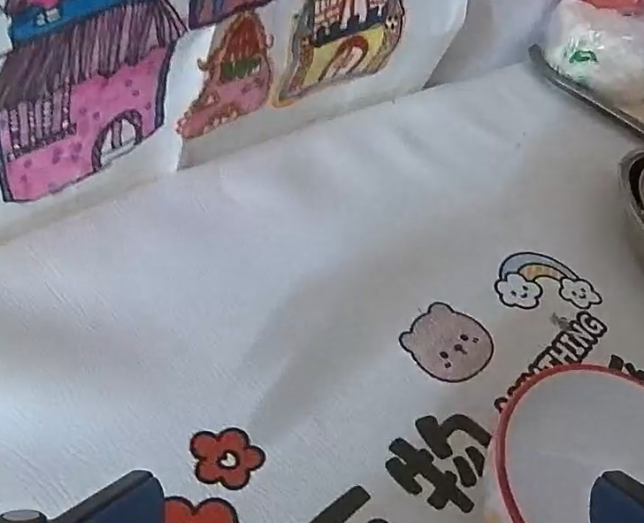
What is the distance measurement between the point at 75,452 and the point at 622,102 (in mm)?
428

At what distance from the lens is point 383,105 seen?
14.42 inches

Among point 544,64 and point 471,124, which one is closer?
point 471,124

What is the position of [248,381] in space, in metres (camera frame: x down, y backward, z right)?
(0.039, -0.211, -0.024)

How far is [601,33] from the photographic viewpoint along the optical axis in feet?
1.39

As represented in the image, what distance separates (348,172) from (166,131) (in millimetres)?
91

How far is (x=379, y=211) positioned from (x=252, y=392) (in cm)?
11.8

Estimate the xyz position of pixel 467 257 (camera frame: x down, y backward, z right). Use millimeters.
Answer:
(-2, -288, 64)

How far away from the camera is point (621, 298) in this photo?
0.29m

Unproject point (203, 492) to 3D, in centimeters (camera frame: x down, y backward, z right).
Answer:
(6.5, -17.8, -3.5)

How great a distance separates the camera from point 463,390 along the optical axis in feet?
0.76

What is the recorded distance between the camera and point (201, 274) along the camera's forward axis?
9.47 inches

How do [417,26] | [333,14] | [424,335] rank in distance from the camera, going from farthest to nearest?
[417,26] → [333,14] → [424,335]

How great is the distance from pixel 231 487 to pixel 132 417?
37mm

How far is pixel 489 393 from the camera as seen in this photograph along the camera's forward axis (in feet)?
0.76

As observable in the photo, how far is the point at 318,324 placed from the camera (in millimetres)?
237

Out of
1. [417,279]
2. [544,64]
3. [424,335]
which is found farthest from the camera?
[544,64]

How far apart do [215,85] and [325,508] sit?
0.17 m

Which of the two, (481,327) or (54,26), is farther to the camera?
(481,327)

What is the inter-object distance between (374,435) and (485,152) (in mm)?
208

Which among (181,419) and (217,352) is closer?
(181,419)

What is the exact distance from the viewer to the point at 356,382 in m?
0.22

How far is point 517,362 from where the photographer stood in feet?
0.81
